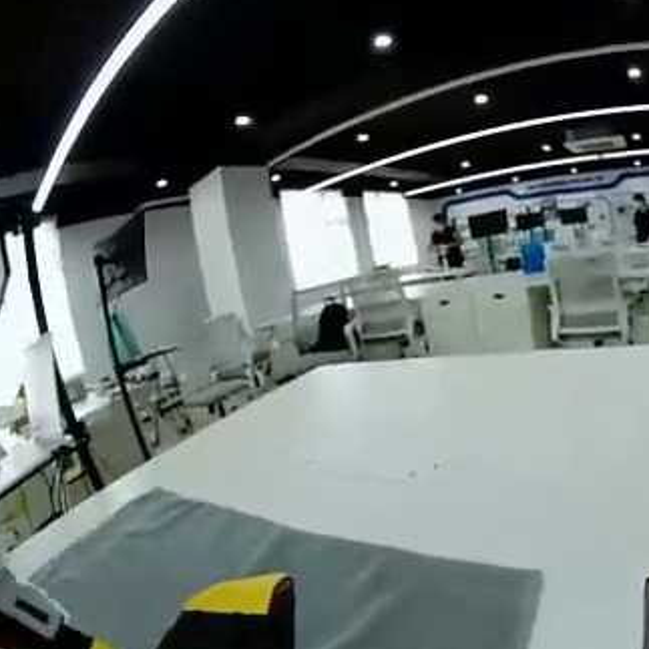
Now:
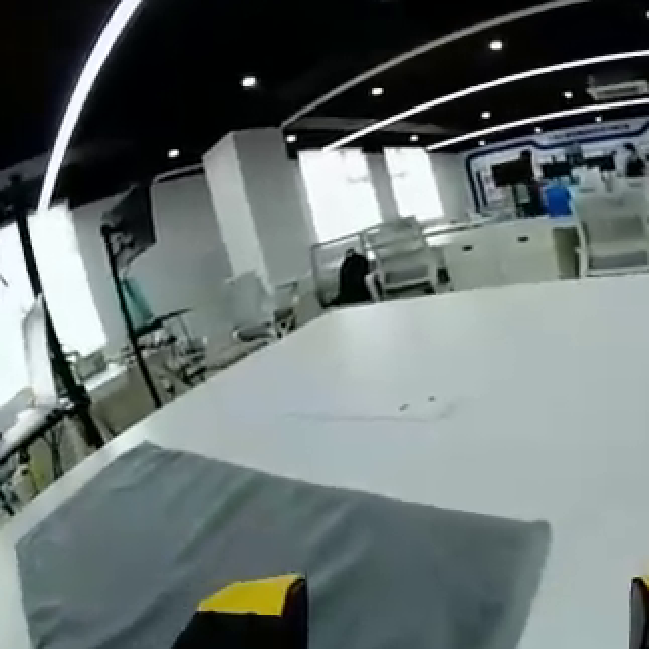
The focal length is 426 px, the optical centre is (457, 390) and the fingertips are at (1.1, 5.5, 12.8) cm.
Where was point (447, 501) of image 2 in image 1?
[456, 555]
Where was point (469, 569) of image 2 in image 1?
[474, 612]
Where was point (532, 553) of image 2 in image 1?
[528, 597]
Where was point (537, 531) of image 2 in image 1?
[531, 578]
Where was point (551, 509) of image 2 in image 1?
[541, 558]
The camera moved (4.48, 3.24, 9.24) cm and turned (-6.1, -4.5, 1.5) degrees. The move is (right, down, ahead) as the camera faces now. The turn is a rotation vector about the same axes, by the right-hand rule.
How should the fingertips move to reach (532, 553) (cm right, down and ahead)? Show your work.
In image 1: (528, 597)
Lens distortion: too large to triangulate
Depth by eye ≈ 25.4 cm
Right of the camera ≈ 4.8 cm
Down from the camera ≈ 10.3 cm
From the fingertips = (right, down, depth) − fingertips = (4.8, 10.3, 25.4) − (1.1, 5.5, 12.8) = (3.7, 4.8, 12.6) cm
Between the fingers? no
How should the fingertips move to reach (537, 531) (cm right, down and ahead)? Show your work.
In image 1: (531, 578)
Lens distortion: too large to triangulate
Depth by eye ≈ 27.1 cm
Right of the camera ≈ 5.4 cm
Down from the camera ≈ 9.4 cm
From the fingertips = (right, down, depth) − fingertips = (5.4, 9.4, 27.1) − (1.1, 5.5, 12.8) = (4.3, 3.9, 14.3) cm
Between the fingers? no
